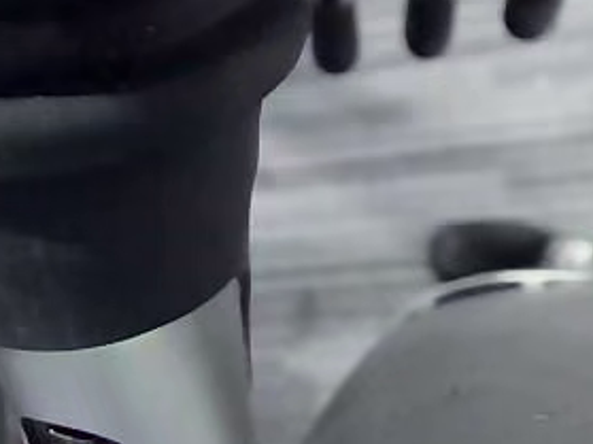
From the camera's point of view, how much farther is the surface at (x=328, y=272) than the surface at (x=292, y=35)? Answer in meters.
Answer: 0.53 m
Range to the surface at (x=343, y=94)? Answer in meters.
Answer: 0.59 m
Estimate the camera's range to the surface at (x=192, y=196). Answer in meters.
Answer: 0.06 m
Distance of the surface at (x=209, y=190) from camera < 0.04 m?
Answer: no
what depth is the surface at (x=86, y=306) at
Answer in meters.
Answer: 0.07 m
